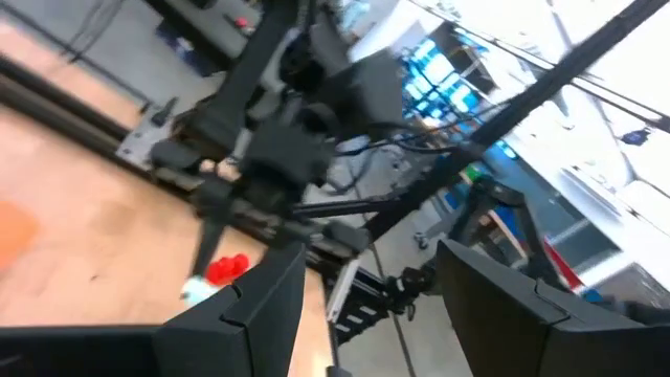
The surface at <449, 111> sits 4739 mm from the camera.
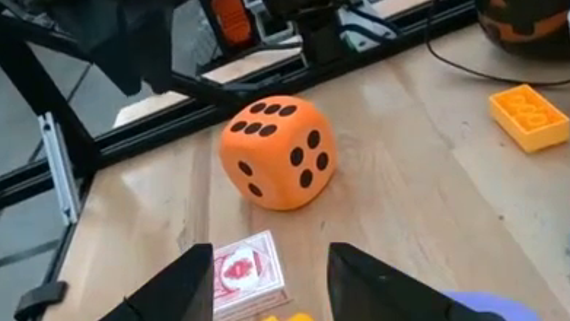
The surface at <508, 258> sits 332 mm from the camera.
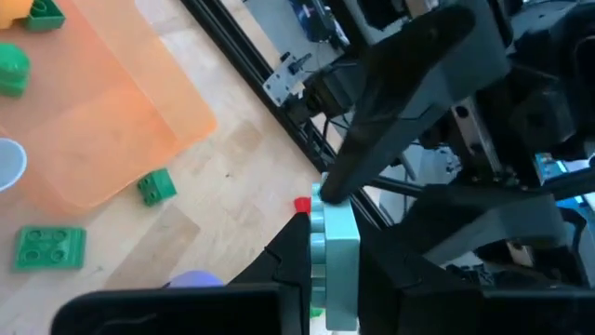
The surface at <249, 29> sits 619 mm from the camera.
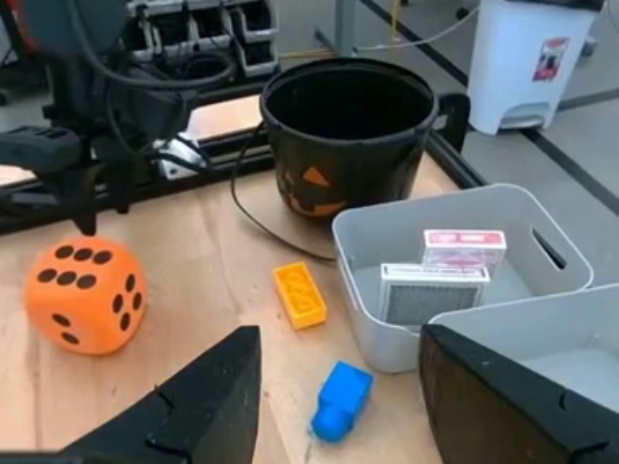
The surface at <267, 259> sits 558 mm from the camera.
